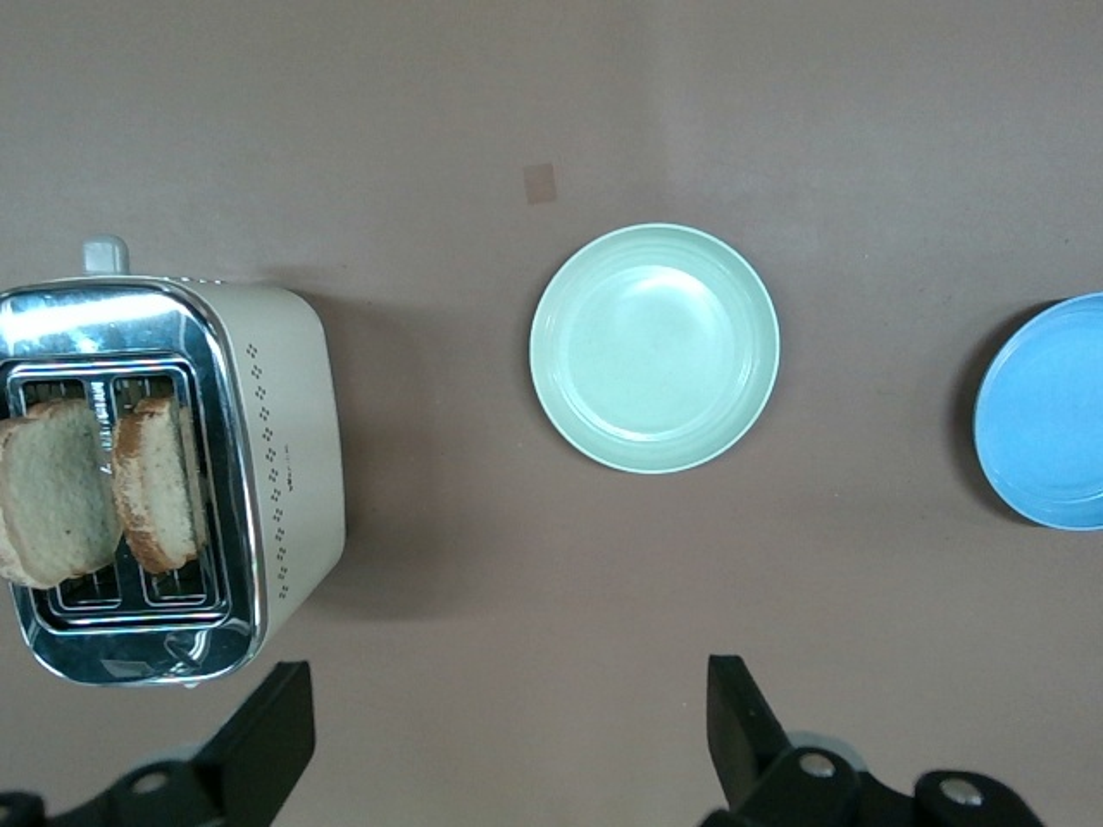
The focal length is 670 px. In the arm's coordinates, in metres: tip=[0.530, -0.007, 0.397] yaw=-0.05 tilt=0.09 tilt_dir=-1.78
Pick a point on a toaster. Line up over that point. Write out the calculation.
Toaster: pixel (109, 336)
Going straight down, the gripper lands at: (551, 412)
Offset right in the picture ≈ -0.243 m
Offset up in the picture ≈ 0.075 m
Picture right, in the arm's axes = (cos(yaw), sin(yaw)) = (cos(-0.05), sin(-0.05)) = (0.999, -0.050)
Picture up, in the arm's axes = (-sin(yaw), cos(yaw)) = (0.050, 0.999)
Move = offset right × picture right + offset up × picture up = -0.243 × (0.999, -0.050) + 0.075 × (0.050, 0.999) = (-0.239, 0.087) m
Goal = tip + move = (0.530, -0.007) + (-0.239, 0.087) = (0.291, 0.080) m
Distance to move = √((-0.239)² + 0.087²) = 0.254 m
Lined up before moving (within 0.02 m)? 0.254 ≥ 0.02, so no
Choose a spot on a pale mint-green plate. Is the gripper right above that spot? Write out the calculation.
Pale mint-green plate: pixel (657, 343)
Going straight down, the gripper lands at: (551, 412)
Offset right in the picture ≈ 0.087 m
Offset up in the picture ≈ 0.052 m
Picture right, in the arm's axes = (cos(yaw), sin(yaw)) = (cos(-0.05), sin(-0.05)) = (0.999, -0.050)
Picture up, in the arm's axes = (-sin(yaw), cos(yaw)) = (0.050, 0.999)
Move = offset right × picture right + offset up × picture up = 0.087 × (0.999, -0.050) + 0.052 × (0.050, 0.999) = (0.090, 0.048) m
Goal = tip + move = (0.530, -0.007) + (0.090, 0.048) = (0.620, 0.041) m
Distance to move = √(0.090² + 0.048²) = 0.102 m
Lined up (within 0.02 m)? 0.102 ≥ 0.02, so no
